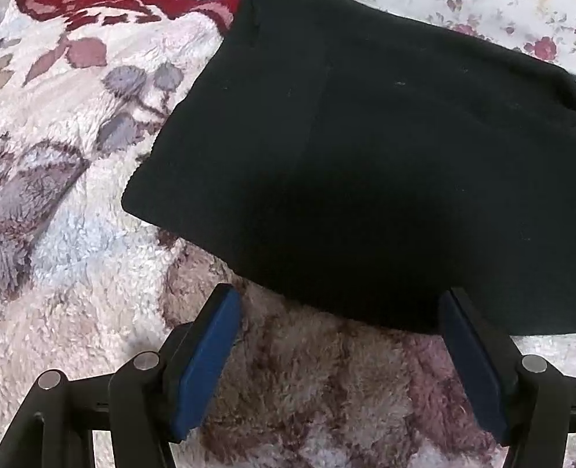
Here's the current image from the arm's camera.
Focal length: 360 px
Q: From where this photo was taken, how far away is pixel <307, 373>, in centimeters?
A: ~11.6 cm
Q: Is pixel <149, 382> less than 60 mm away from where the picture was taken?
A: No
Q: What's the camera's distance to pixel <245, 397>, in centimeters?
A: ~11.1 cm
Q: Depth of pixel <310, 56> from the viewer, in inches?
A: ~7.5 in
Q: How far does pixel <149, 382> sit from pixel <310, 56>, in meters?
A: ~0.187 m
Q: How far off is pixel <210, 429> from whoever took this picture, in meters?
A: ~0.105 m
